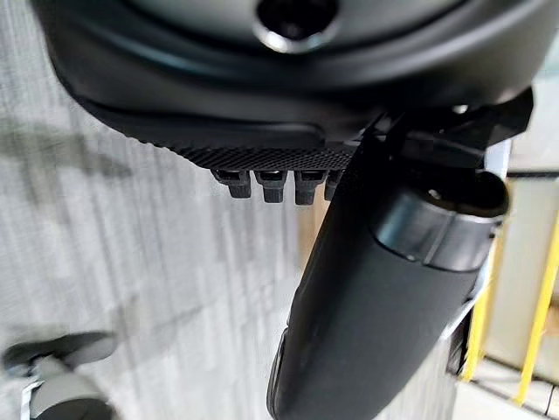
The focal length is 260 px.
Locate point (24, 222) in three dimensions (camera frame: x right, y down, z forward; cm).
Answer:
(-48.1, 0.1, 46.8)

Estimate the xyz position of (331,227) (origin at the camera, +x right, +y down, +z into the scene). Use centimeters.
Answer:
(0.9, 0.1, 6.6)

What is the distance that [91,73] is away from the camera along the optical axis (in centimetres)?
5.1

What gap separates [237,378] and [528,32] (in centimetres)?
99.9

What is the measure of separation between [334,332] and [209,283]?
72.0 centimetres

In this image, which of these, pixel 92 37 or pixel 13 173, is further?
pixel 13 173

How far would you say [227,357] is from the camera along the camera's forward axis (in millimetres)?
816

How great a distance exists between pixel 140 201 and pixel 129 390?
1.474 ft

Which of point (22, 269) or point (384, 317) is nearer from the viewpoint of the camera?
point (384, 317)

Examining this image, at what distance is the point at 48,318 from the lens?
0.510 metres

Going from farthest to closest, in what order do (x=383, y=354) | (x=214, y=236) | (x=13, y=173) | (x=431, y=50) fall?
(x=214, y=236) → (x=13, y=173) → (x=383, y=354) → (x=431, y=50)

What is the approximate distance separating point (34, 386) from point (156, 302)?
259 millimetres

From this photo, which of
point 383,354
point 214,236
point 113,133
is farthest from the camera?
point 214,236

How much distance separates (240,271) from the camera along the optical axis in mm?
794

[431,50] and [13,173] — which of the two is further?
[13,173]

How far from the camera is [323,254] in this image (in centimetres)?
6.6

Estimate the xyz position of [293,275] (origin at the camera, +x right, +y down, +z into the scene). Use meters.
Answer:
(-0.005, 0.190, 0.948)

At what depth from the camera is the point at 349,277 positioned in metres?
0.060

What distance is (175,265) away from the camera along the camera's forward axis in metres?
0.660

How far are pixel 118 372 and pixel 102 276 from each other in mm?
233

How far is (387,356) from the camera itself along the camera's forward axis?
0.066m

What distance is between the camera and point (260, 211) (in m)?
0.807

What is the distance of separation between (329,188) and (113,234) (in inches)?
22.46
